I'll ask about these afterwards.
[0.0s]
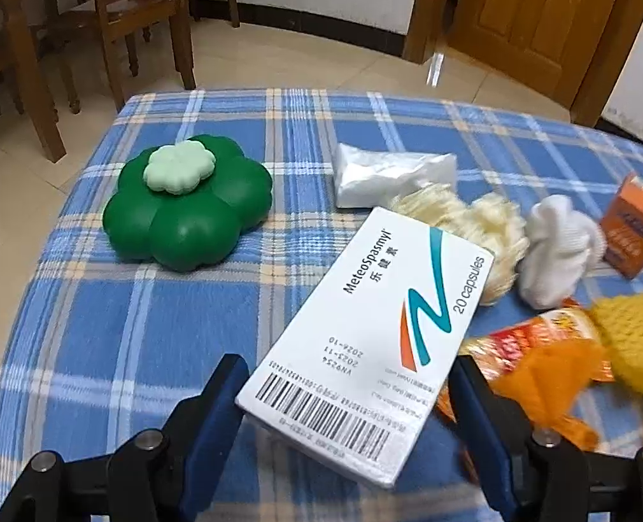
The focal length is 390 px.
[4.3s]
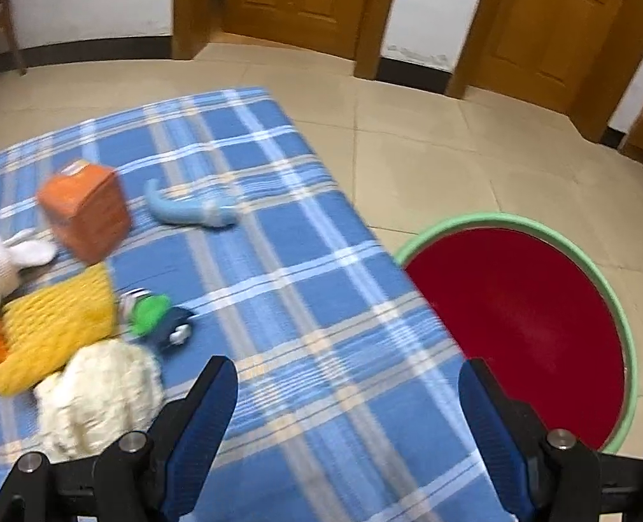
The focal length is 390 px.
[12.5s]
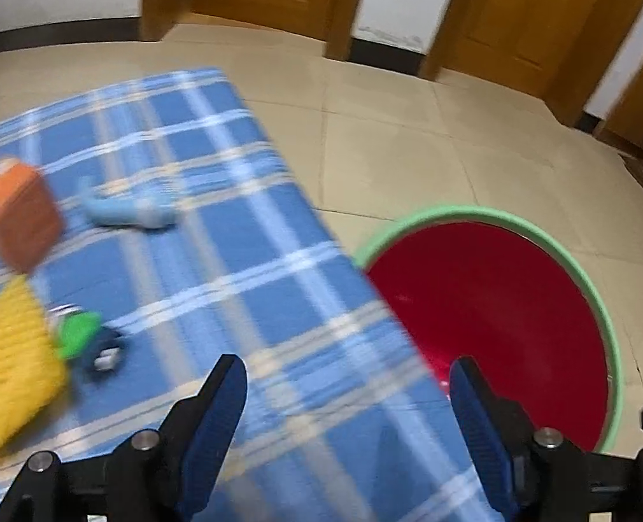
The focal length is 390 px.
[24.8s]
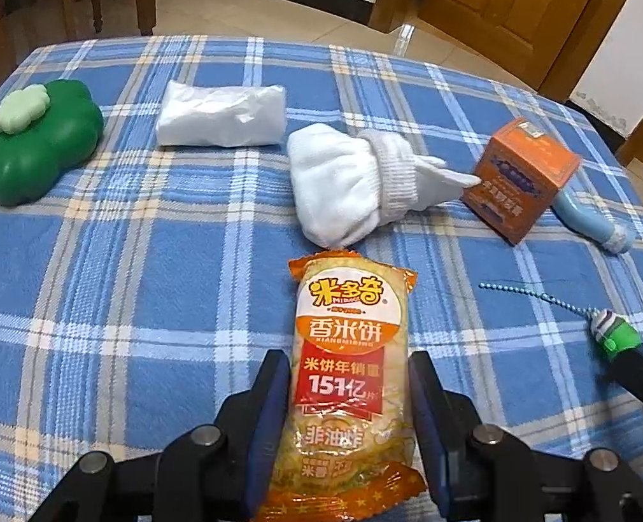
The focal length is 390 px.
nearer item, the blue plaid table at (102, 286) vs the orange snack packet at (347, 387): The orange snack packet.
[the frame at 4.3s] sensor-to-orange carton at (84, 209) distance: 20.1 centimetres.
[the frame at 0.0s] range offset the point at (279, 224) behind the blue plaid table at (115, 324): 4.7 centimetres.
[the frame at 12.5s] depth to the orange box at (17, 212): 16.3 centimetres.
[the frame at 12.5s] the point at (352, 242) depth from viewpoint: 98.9 centimetres.
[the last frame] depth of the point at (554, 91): 143.4 centimetres.
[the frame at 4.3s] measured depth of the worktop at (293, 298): 23.4 centimetres.
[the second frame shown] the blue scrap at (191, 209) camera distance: 25.0 centimetres.
